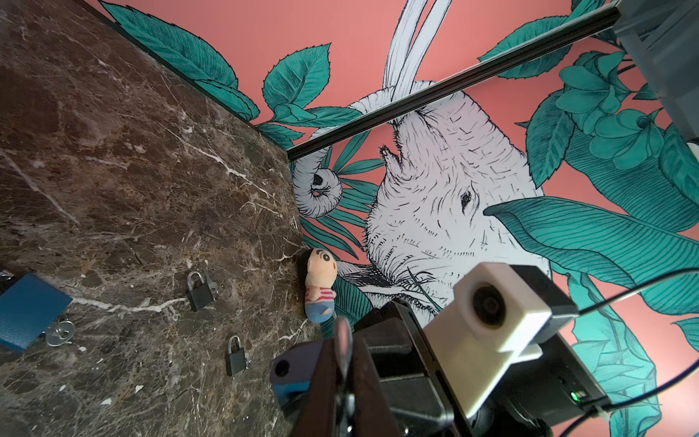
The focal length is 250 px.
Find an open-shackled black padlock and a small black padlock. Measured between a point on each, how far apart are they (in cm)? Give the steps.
Open-shackled black padlock: at (202, 295), depth: about 35.8 cm
Small black padlock: at (236, 358), depth: about 38.4 cm
Difference across the image: about 10.9 cm
Depth difference = 38.4 - 35.8 = 2.6 cm
Distance = sqrt(difference across the image^2 + depth difference^2) = sqrt(10.9^2 + 2.6^2) = 11.2 cm
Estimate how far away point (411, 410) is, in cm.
12.4
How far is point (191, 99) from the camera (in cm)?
46.1
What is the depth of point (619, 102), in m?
0.594
